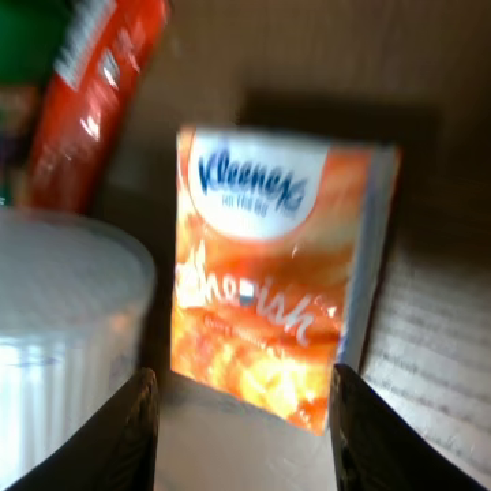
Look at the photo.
In the image seen by the wrist camera, must the arm shift upward or downward to aim at the barcode at (90, 34)?
Up.
how far the white-lidded jar at (8, 292) from gripper fingers
70 mm.
Which direction, left or right, aligns the end effector with the barcode at (90, 34)?
Left.
